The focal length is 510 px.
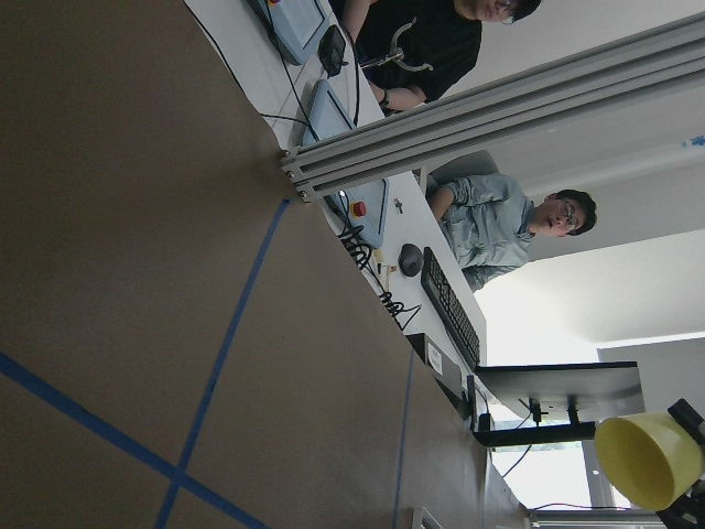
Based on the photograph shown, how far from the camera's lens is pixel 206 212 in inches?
19.83

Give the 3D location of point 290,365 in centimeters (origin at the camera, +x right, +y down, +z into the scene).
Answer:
(-7.1, 11.0, 57.7)

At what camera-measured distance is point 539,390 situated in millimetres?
1152

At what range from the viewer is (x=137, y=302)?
1.344ft

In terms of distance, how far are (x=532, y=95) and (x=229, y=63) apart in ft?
1.54

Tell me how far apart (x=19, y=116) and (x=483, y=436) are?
1.21m

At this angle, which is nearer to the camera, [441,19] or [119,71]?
[119,71]

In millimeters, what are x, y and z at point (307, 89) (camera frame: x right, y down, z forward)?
(-86, -339, 978)

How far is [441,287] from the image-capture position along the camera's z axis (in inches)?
55.93

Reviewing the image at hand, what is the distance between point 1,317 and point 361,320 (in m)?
0.50

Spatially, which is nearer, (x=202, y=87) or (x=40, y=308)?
(x=40, y=308)

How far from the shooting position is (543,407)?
1.26m

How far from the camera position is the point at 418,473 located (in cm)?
81.9

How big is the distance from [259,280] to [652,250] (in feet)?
7.13

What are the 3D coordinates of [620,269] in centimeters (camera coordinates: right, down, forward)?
(121.4, 0.9, 232.1)

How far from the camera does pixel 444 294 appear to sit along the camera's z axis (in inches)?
56.58

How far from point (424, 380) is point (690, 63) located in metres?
0.63

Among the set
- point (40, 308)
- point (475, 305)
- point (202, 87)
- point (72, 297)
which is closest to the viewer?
point (40, 308)

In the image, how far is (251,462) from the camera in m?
0.49

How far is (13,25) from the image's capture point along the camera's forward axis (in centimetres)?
36.0

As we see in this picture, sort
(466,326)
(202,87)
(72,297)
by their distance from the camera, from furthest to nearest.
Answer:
1. (466,326)
2. (202,87)
3. (72,297)

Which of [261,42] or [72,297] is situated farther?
[261,42]

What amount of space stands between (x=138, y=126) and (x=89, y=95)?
0.05m
